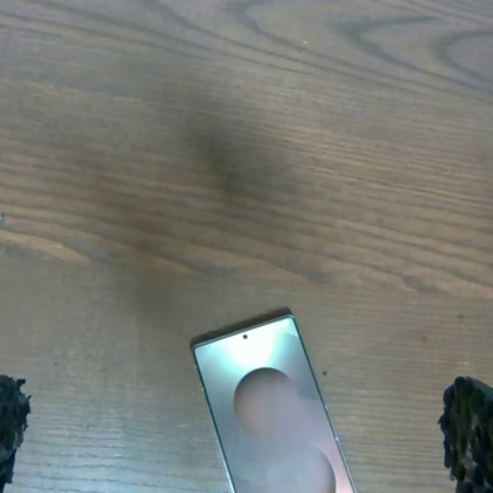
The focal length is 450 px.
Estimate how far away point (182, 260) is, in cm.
32.6
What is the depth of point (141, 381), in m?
0.297
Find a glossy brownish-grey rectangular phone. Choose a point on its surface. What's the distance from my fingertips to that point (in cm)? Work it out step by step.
Where the fingertips would meet: at (234, 404), depth ≈ 9.5 cm
Glossy brownish-grey rectangular phone: at (277, 436), depth ≈ 29.2 cm
Ahead = object depth - fingertip depth = 29.2 - 9.5 = 19.7 cm
Right of the fingertips ≈ 2.6 cm
Down from the fingertips ≈ 9.1 cm
Distance = √(ahead² + right² + down²) = √(19.7² + 2.6² + 9.1²) = 21.9 cm
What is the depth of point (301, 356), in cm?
30.9
